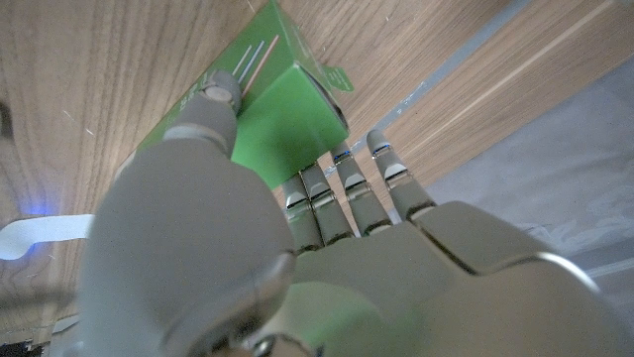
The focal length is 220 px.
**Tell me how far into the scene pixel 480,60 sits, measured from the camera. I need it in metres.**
0.233

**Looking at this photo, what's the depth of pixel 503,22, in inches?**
8.0

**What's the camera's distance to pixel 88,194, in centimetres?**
22.3

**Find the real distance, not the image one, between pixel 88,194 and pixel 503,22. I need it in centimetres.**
42.9

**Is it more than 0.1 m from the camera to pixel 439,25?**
yes

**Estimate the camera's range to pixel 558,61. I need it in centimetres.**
27.1

